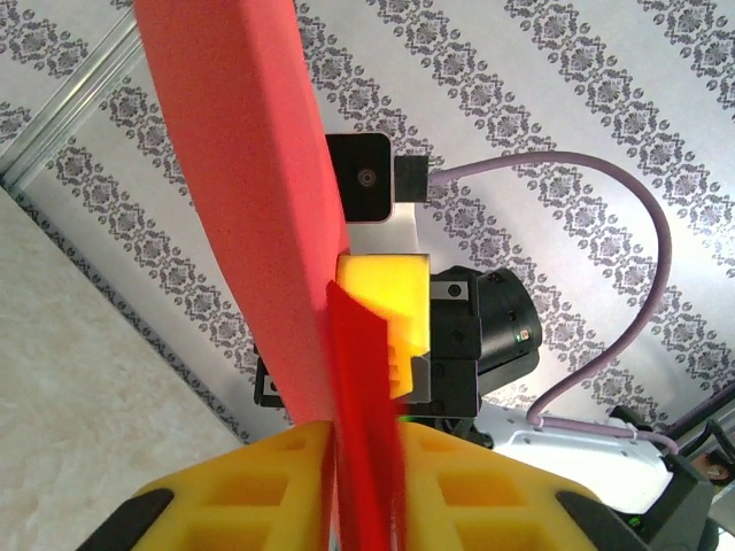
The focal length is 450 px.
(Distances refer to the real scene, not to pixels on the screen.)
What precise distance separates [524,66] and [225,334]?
0.589 meters

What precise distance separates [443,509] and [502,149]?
1.984ft

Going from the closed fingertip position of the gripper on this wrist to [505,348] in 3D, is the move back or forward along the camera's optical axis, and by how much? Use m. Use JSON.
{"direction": "forward", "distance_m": 0.176}

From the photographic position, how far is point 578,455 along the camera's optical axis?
1.101ft

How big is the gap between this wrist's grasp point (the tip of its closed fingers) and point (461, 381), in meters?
0.104

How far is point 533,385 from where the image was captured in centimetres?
66.3

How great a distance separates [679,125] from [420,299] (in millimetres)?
636

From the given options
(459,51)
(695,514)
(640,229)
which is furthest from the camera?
(640,229)

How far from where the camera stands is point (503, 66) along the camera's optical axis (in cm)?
58.3

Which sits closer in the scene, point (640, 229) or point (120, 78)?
point (640, 229)

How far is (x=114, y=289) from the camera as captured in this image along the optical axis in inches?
29.16

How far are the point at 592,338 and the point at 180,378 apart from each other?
60.8 cm

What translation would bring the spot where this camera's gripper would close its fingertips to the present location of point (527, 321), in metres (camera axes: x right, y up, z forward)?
(0.099, 0.009, 0.174)

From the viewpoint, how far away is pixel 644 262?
0.626m

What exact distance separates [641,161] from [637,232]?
0.096 meters

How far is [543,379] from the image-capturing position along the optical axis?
661mm

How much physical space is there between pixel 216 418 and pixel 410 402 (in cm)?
58.5

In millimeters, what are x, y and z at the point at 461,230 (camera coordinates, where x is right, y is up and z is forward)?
(142, 69, 633)

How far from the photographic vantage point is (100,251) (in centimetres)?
73.4

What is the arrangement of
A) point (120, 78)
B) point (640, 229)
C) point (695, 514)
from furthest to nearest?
1. point (120, 78)
2. point (640, 229)
3. point (695, 514)

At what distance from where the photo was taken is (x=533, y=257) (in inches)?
24.94

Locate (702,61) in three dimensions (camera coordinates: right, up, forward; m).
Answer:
(0.439, 0.279, 0.573)

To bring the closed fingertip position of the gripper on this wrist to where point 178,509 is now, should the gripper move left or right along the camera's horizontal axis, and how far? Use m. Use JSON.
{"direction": "left", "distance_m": 0.025}

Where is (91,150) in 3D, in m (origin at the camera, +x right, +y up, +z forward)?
(-0.428, 0.205, 0.712)

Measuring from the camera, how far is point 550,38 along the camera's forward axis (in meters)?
0.575

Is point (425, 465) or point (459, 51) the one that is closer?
point (425, 465)

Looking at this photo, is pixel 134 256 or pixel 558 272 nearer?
pixel 558 272
